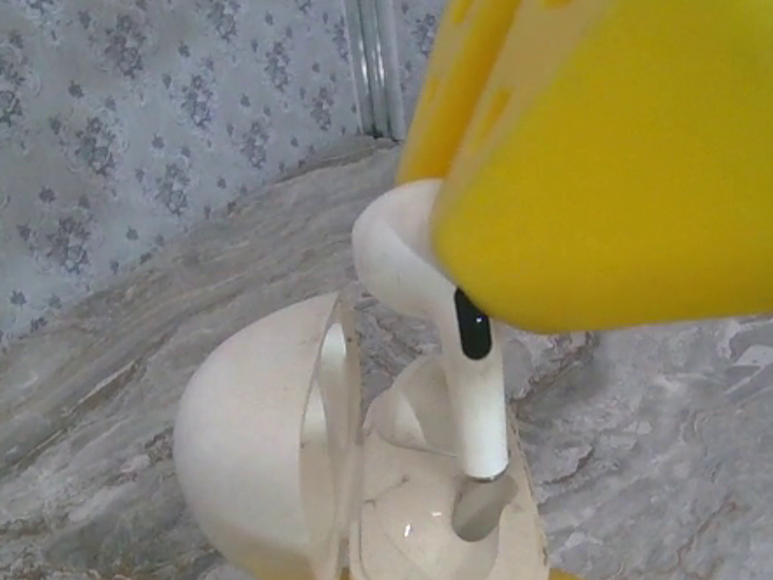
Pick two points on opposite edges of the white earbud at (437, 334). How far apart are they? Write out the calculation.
Actual size ≈ 3.1 cm
Opposite edges: (387, 195), (490, 478)
Apparent size = sqrt((490 - 387)^2 + (478 - 195)^2) = 301 px
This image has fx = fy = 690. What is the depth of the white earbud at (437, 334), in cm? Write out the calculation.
Depth = focal length * actual size / apparent size = 690 * 3.1 / 301 = 7.1 cm
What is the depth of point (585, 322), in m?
0.06
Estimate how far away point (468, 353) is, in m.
0.07
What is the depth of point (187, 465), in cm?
6.5
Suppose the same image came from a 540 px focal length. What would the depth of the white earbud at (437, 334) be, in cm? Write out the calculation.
Depth = focal length * actual size / apparent size = 540 * 3.1 / 301 = 5.6 cm
